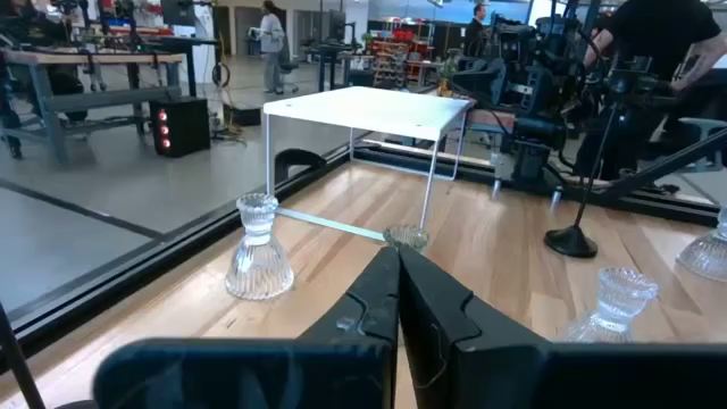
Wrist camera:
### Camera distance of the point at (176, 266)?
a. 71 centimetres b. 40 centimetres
b

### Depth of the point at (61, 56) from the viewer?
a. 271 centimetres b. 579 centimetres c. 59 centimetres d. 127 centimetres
a

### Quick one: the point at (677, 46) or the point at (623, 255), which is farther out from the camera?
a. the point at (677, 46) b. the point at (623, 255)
a

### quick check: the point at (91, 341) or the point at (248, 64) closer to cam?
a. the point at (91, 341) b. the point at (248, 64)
a

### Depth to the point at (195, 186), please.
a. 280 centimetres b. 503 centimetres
a

